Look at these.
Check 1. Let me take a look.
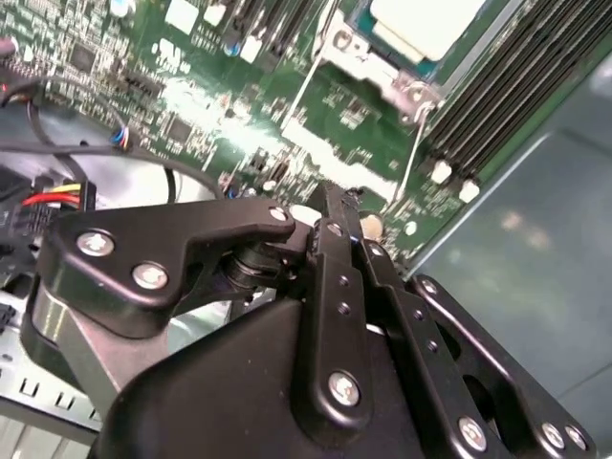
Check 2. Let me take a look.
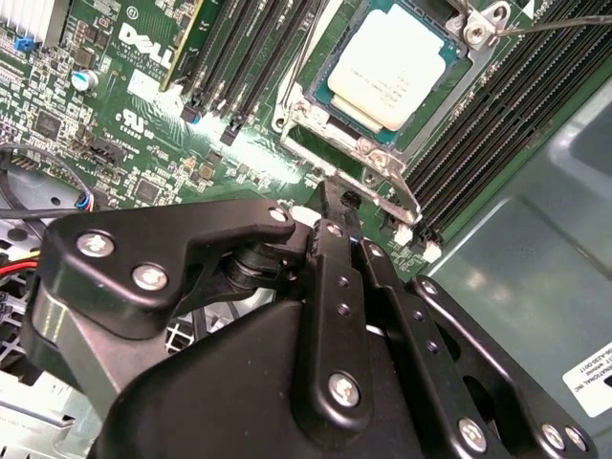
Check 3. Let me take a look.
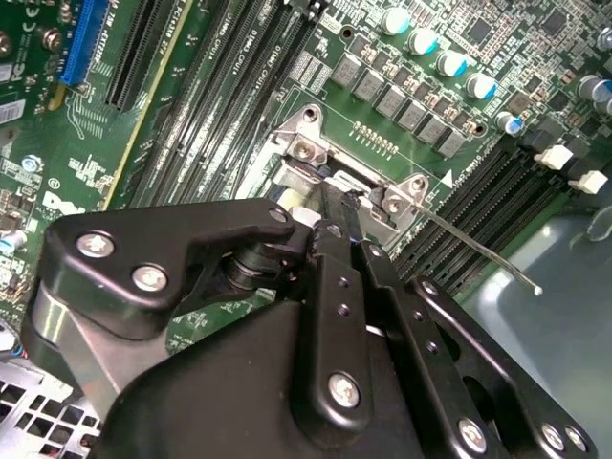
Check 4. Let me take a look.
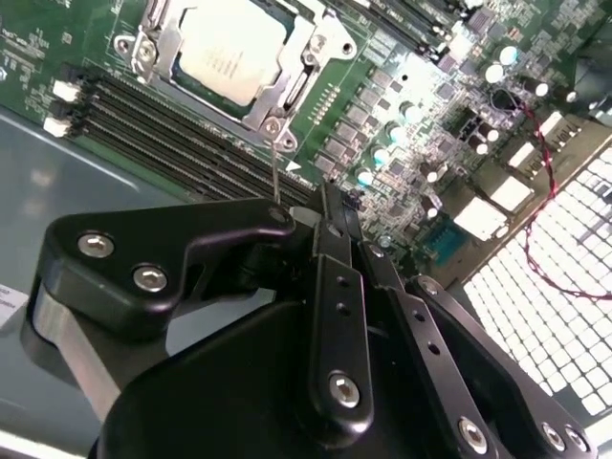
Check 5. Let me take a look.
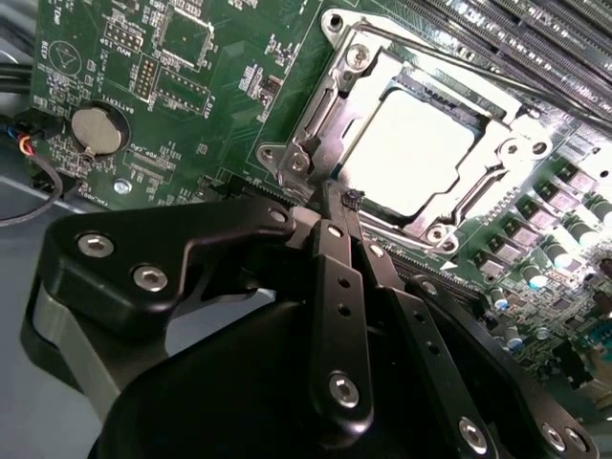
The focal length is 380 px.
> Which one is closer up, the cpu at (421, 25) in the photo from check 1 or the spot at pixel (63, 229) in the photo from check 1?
spot at pixel (63, 229) in the photo from check 1
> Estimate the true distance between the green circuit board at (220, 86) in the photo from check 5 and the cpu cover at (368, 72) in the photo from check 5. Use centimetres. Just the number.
5.6
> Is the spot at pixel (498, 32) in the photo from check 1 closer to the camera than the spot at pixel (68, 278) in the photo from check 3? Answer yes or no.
no
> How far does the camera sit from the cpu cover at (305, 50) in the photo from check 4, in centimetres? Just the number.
18.0
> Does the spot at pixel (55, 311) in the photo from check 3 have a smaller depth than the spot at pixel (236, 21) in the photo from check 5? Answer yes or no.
yes
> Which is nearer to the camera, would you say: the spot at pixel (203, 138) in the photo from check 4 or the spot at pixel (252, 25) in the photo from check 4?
spot at pixel (252, 25) in the photo from check 4
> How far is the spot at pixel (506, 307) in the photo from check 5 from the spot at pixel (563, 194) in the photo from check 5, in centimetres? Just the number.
7.0
